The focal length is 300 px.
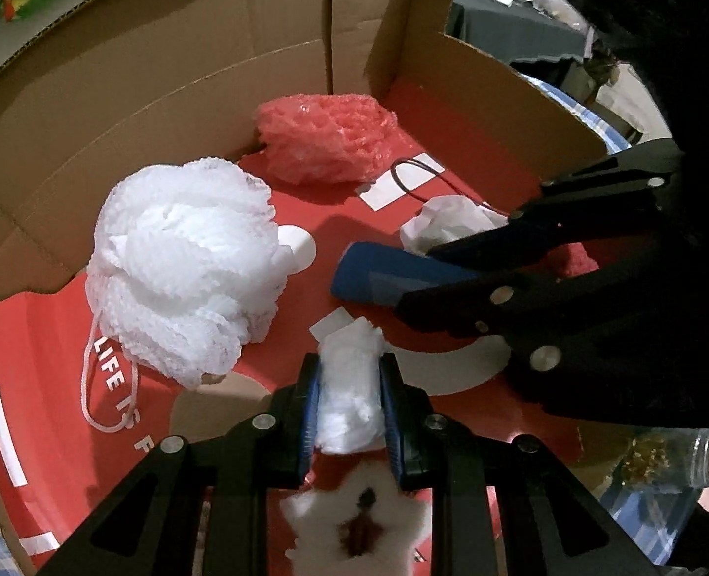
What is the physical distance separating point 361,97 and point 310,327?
0.412 feet

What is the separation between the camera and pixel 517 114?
0.478ft

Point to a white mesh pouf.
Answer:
(183, 272)

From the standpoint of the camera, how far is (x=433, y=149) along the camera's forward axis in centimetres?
19.6

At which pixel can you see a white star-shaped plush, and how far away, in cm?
[353,539], 9.0 cm

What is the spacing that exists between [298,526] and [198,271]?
0.322 ft

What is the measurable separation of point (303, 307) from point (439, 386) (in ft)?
0.240

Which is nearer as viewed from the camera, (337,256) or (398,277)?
(398,277)

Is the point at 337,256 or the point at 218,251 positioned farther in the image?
the point at 337,256

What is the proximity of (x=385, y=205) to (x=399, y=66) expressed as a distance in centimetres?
12.5

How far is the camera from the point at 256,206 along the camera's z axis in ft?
0.349

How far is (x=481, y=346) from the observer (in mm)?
140

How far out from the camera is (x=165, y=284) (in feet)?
0.262

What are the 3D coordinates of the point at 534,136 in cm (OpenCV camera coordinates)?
(11.1, -9.2, 14.6)

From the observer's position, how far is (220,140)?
0.505 feet

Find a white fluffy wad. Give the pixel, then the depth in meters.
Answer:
(351, 391), 0.099 meters

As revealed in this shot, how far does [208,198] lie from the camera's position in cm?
9.0

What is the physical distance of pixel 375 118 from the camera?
148 millimetres

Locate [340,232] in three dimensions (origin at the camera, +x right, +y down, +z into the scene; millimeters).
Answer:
(-7, -30, 162)

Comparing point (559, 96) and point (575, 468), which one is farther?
point (559, 96)
